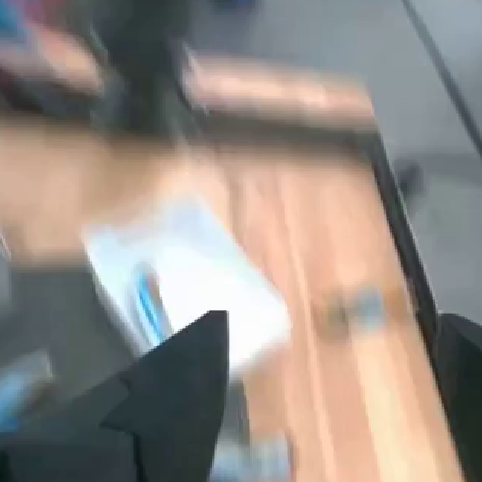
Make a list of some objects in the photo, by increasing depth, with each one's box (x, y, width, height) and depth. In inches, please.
1. light blue plastic object: [136, 268, 36, 77], 20.2 in
2. small blue object: [352, 290, 34, 39], 24.6 in

